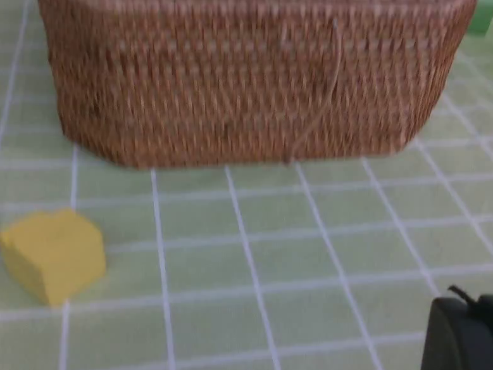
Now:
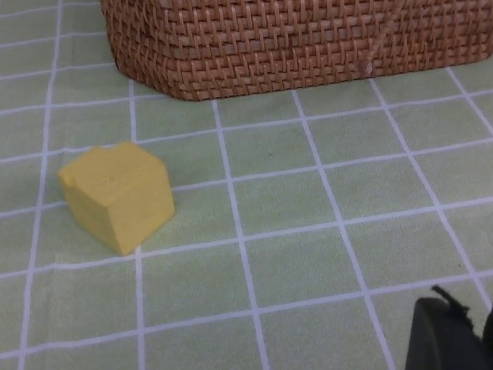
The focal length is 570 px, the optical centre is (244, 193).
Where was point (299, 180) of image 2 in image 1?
[224, 248]
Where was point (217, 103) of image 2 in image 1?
[155, 173]
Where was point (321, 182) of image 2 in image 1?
[243, 251]
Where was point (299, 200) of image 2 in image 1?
[222, 266]
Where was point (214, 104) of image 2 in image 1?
[152, 173]
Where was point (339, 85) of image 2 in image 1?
[267, 166]
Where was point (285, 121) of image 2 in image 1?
[216, 195]
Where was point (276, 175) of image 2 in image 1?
[203, 242]
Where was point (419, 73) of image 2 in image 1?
[336, 161]
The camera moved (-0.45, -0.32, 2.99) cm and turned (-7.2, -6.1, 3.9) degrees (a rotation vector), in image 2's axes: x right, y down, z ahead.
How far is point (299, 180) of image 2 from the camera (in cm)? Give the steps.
Same point in image 1: (224, 248)
Lens distortion: small
Corrected for the turn = (224, 248) rotated by (7.2, 6.1, -3.9) degrees = (286, 175)
Shift in x = 286 - 299 = -13 px
Pixels from centre = 286 - 244 = 42 px
Depth = (focal length * move right - pixels from centre * move ahead) / shift = (570 * (-0.45) - 42 * 2.99) / (-13) = (-256.5 - 125.58) / (-13) = -382.08 / (-13) = 29.4 cm
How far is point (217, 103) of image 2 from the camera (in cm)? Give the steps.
Same point in image 1: (155, 173)
Lens distortion: small
Corrected for the turn = (155, 173) rotated by (7.2, 6.1, -3.9) degrees = (212, 105)
Shift in x = 212 - 217 = -5 px, too small to triangulate
Depth ≈ 33.5 cm
